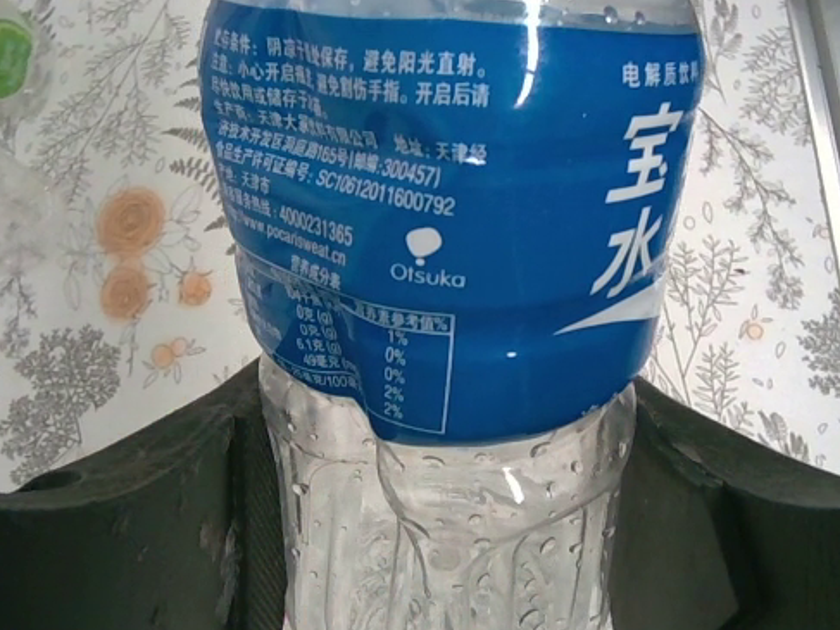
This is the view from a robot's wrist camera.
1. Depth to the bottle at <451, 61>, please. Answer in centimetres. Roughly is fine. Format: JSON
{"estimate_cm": 6}
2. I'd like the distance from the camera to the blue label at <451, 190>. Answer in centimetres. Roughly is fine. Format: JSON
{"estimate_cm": 6}
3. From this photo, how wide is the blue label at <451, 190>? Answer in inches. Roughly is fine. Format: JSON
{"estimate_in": 2}
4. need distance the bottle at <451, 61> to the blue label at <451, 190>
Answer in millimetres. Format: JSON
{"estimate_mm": 12}
